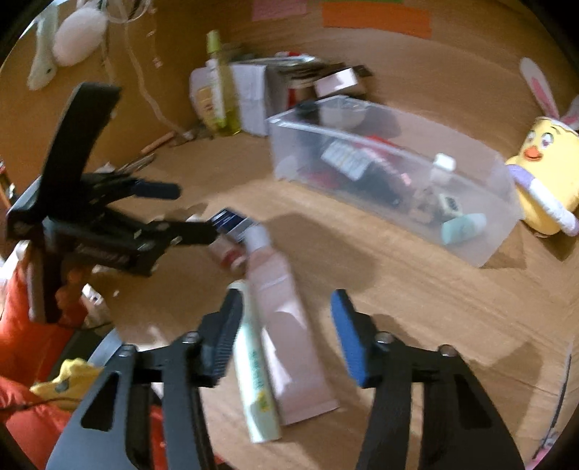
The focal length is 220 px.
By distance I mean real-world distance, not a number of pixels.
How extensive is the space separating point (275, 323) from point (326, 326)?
3.4 centimetres

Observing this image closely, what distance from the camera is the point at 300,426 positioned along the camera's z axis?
0.315ft

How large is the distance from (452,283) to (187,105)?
22.61 inches

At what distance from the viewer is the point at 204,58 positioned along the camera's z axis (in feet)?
1.216

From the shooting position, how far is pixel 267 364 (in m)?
0.117

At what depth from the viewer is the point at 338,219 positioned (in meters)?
0.212

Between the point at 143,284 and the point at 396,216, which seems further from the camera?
the point at 396,216

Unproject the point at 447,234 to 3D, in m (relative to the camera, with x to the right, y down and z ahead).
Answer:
(0.147, -0.006, 0.165)

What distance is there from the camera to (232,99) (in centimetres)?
34.7

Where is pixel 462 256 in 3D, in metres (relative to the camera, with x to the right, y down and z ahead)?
(0.169, 0.015, 0.164)

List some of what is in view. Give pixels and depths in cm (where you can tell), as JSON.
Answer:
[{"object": "clear bin", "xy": [481, 249]}, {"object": "pink tube", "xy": [289, 325], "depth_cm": 13.4}]

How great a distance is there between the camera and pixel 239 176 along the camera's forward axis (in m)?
0.279

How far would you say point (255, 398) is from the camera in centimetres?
9.9

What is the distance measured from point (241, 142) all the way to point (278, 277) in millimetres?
293

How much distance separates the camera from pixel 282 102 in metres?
0.336

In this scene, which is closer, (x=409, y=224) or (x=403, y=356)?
(x=403, y=356)

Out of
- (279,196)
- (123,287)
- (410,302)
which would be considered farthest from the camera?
(279,196)

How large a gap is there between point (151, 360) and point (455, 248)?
0.775ft
